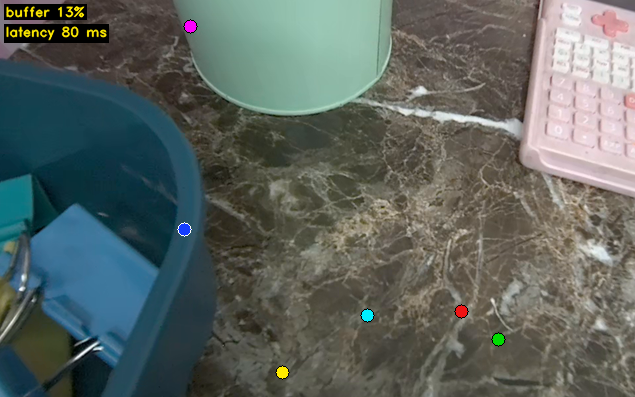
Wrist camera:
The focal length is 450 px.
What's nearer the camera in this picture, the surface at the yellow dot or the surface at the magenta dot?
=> the surface at the yellow dot
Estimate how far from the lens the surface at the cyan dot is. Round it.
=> 0.17 m
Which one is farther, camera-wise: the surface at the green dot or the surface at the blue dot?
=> the surface at the green dot
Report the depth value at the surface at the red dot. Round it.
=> 0.17 m
